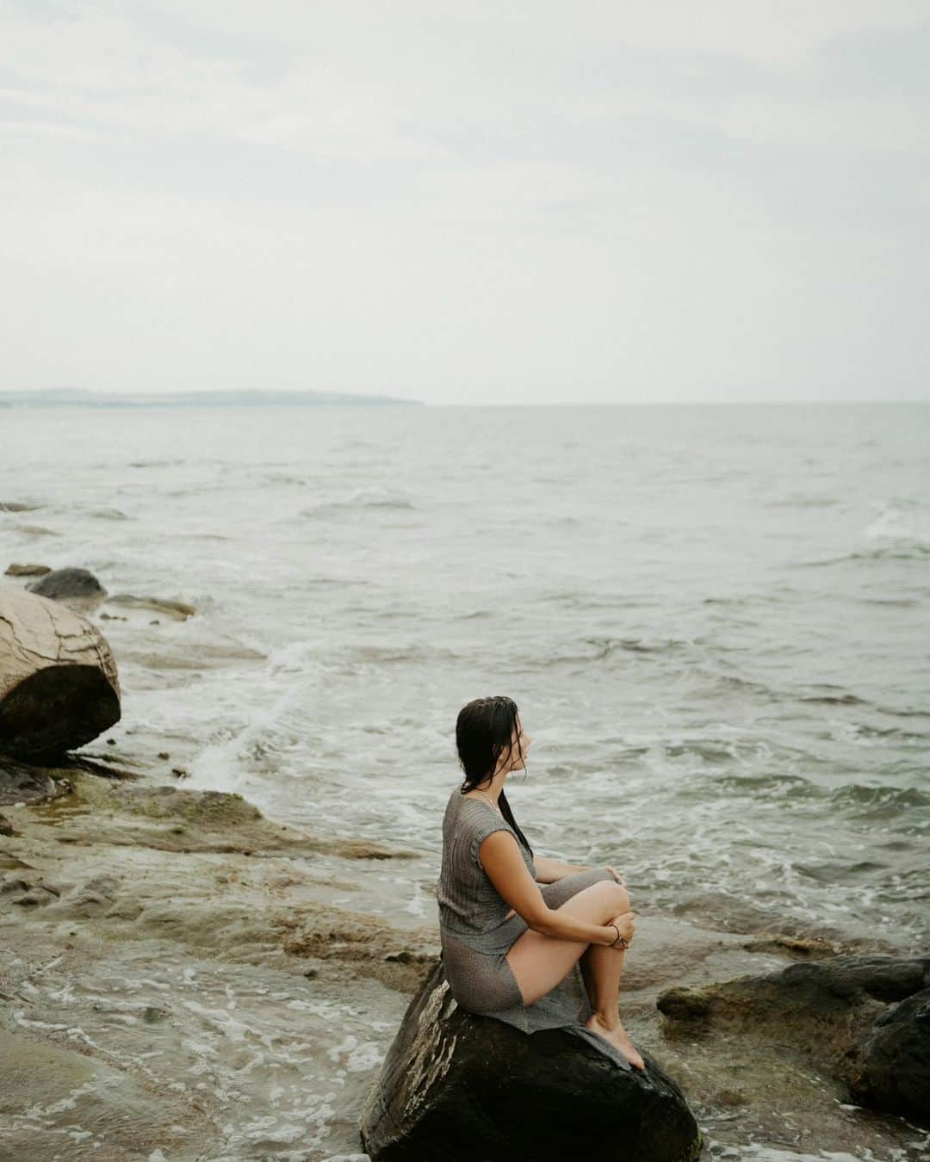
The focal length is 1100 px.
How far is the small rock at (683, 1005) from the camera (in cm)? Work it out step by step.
Endpoints: (656, 1000), (709, 1009)
True span ≈ 26.4 cm
Apparent span = √((709 − 656)² + (1009 − 1000)²) = 54 px
Distance = focal length × true span ÷ apparent span = 1100 × 26.4 ÷ 54 = 537.8 cm
